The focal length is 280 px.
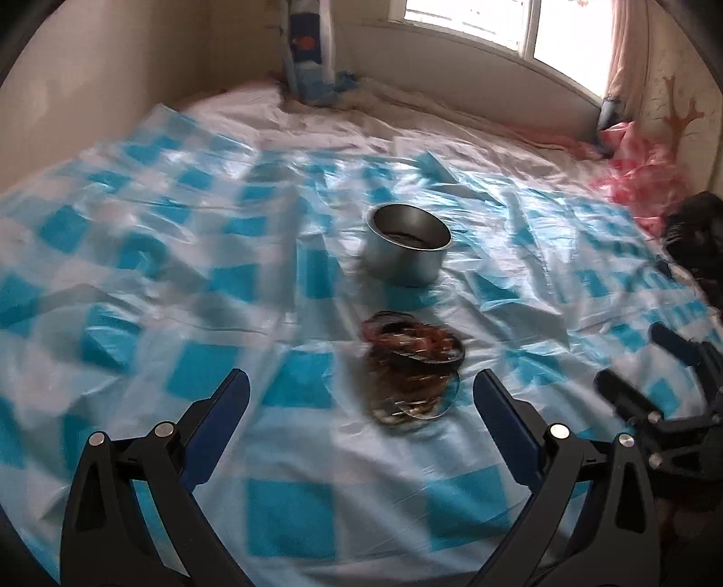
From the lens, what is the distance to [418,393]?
198 millimetres

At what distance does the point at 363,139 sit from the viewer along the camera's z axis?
2.137 ft

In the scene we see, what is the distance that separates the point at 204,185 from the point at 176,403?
345 mm

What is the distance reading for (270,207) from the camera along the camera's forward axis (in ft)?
1.231

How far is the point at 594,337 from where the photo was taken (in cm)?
25.8

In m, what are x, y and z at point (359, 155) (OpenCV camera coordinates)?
(0.000, -0.308, 0.564)

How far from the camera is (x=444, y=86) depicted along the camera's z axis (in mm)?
864

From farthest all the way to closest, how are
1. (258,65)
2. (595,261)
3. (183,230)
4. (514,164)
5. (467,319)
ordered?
(258,65) → (514,164) → (595,261) → (183,230) → (467,319)

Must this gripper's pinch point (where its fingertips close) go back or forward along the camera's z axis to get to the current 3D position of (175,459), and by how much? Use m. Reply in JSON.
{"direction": "back", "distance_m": 0.077}

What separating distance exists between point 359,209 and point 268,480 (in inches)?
13.75

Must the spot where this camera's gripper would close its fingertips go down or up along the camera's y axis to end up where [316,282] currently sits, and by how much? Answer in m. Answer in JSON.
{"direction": "up", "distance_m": 0.046}

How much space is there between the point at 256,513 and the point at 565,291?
419 millimetres

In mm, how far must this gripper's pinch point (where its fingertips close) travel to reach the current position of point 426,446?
91

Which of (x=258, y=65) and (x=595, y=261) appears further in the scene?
(x=258, y=65)

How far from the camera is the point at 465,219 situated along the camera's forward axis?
1.352 feet

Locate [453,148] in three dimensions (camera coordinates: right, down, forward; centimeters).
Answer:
(24.9, -38.6, 63.7)

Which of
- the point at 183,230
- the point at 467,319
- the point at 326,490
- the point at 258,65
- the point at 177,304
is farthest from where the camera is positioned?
the point at 258,65

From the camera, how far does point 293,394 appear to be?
0.190 m

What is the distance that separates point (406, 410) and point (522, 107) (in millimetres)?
1360

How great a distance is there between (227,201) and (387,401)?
0.367 m

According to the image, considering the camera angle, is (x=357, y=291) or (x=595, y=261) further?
(x=595, y=261)

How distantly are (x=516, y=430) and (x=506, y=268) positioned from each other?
1.005ft

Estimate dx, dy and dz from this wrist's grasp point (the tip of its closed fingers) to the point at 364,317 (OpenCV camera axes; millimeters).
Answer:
(5, -14, 126)

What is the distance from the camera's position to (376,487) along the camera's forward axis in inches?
5.60

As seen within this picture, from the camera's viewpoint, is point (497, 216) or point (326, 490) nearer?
point (326, 490)

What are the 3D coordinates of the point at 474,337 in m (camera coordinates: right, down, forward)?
(0.109, 0.041, 0.247)

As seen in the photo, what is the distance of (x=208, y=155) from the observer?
1.389 ft
